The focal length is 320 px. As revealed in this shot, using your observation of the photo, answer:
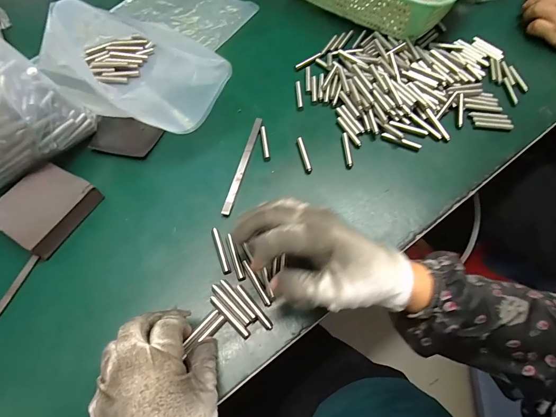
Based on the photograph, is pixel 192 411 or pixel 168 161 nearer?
pixel 192 411

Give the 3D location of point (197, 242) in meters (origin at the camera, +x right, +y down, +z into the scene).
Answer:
(-0.082, 0.034, 0.323)

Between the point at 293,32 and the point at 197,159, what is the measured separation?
27.9 cm

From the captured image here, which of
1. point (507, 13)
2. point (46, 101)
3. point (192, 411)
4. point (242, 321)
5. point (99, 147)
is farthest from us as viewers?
point (507, 13)

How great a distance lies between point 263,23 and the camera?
0.507m

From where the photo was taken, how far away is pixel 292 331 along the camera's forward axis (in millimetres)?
284

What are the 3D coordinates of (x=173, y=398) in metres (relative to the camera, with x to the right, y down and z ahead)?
(-0.068, 0.125, 0.207)

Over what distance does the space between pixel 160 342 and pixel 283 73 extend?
37.1 centimetres

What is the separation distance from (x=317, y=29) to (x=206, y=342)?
48.0 centimetres

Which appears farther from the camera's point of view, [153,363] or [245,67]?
[245,67]

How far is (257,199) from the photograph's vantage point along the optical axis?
1.146 ft

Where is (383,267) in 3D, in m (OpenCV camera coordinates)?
(0.081, 0.045, 0.241)

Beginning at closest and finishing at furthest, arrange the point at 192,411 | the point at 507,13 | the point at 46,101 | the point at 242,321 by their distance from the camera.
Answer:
the point at 192,411
the point at 242,321
the point at 46,101
the point at 507,13

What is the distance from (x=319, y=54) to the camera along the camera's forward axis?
1.514ft

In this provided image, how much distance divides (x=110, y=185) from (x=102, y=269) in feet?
0.312

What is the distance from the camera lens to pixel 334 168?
0.372 metres

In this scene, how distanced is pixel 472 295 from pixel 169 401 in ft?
0.757

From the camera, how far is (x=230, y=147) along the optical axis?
0.376 m

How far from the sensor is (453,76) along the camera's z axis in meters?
0.433

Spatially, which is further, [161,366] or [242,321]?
[242,321]

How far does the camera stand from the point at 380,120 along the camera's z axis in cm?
39.5

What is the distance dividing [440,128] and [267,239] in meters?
0.290

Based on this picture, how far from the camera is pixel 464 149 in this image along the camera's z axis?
1.291ft
